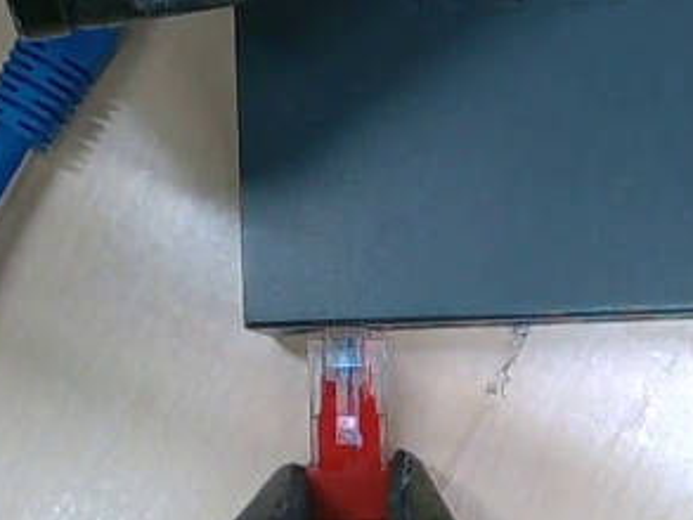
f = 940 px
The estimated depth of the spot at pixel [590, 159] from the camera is 133 millimetres.
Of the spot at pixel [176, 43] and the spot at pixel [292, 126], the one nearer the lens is the spot at pixel [292, 126].
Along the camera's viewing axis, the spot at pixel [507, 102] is 135 millimetres out.
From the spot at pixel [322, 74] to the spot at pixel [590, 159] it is 40 millimetres.
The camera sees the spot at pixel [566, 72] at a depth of 135 millimetres.
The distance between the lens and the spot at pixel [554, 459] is 152 millimetres.
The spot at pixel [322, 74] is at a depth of 137 millimetres.
